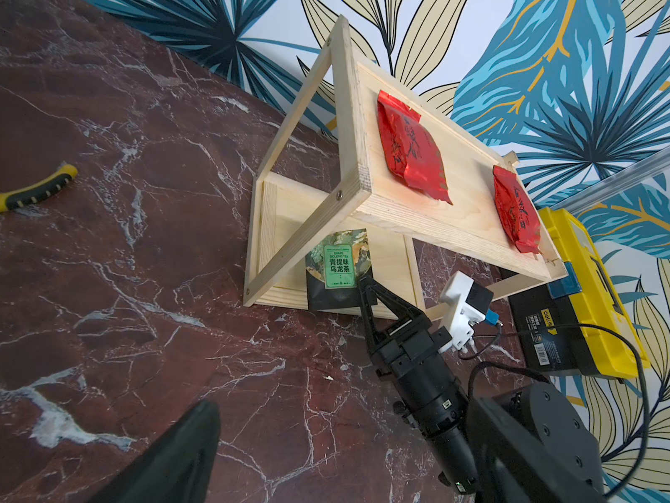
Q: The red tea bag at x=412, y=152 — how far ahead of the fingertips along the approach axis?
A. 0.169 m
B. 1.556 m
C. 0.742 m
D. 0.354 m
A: A. 0.169 m
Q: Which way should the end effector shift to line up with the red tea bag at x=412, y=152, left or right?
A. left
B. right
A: B. right
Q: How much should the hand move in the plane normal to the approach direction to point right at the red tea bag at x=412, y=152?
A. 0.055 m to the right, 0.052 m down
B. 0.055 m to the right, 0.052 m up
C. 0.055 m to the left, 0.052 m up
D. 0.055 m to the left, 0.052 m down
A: B. 0.055 m to the right, 0.052 m up
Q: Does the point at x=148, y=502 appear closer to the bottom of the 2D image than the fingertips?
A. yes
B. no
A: A. yes
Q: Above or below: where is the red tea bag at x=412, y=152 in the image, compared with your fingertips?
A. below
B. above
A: B. above
